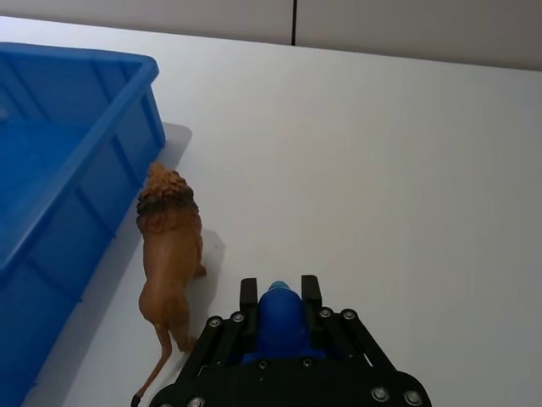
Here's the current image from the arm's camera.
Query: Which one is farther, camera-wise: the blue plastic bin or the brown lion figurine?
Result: The blue plastic bin
